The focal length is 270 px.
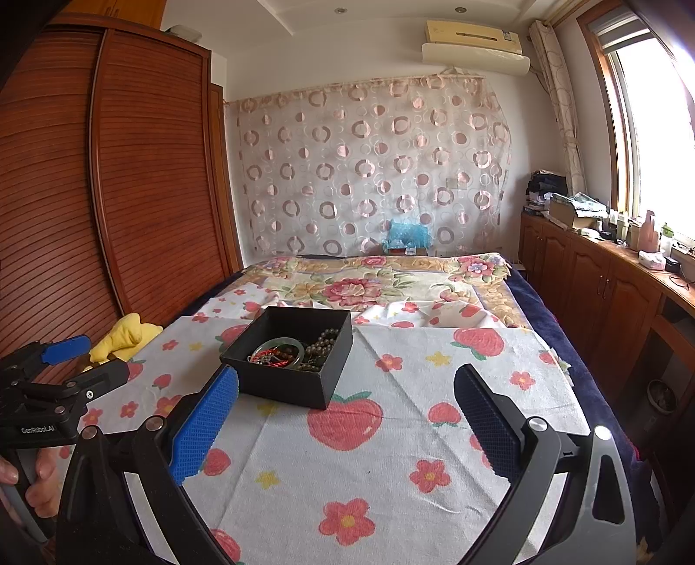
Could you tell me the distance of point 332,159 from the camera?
6.394 feet

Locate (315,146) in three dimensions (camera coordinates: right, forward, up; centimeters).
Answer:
(-25.0, 192.1, 118.2)

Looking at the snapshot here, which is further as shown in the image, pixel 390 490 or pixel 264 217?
pixel 264 217

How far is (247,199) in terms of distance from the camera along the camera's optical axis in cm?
219.7

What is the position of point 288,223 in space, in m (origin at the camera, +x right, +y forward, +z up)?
(-0.508, 2.240, 0.602)

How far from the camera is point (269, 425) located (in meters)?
0.256

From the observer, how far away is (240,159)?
2.043 metres

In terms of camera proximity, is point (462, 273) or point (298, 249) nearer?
point (462, 273)

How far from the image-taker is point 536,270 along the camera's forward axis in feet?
5.381

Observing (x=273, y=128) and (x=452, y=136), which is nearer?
(x=452, y=136)

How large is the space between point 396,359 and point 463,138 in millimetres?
2019

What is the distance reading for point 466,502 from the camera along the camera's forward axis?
6.04 inches

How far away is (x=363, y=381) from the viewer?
1.023 feet

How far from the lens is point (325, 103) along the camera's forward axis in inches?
68.95

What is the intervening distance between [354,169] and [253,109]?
108.8cm

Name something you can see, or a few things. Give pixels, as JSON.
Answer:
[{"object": "bangle", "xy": [280, 347]}]

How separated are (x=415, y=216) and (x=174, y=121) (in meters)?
1.817

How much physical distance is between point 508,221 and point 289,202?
72.90 inches
